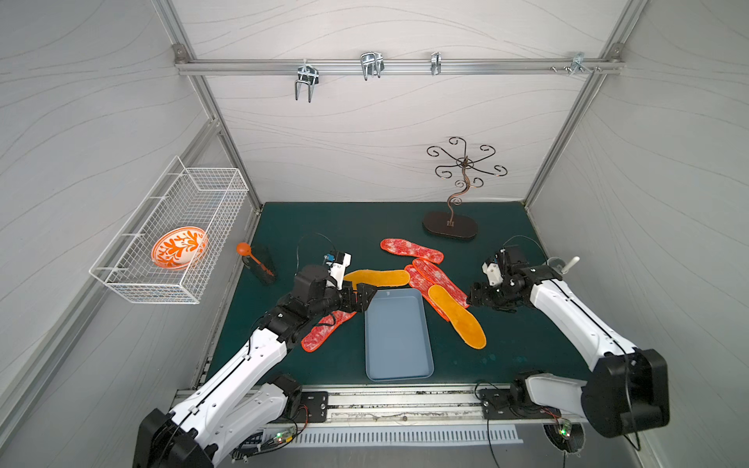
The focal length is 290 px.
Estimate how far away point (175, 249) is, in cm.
67.1
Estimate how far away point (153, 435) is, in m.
0.390
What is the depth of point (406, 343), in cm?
85.9
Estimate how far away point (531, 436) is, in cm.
71.7
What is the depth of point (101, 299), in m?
0.542
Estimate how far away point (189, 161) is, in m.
0.799
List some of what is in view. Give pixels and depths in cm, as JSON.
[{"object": "bronze scroll jewelry stand", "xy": [444, 223], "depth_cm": 115.4}, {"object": "red insole under", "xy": [416, 281], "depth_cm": 99.5}, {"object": "aluminium top rail", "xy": [183, 67], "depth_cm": 79.0}, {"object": "orange patterned bowl", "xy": [178, 248], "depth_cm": 67.5}, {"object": "white wire basket", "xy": [168, 252], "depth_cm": 65.8}, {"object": "red insole top", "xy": [394, 246], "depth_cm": 109.2}]
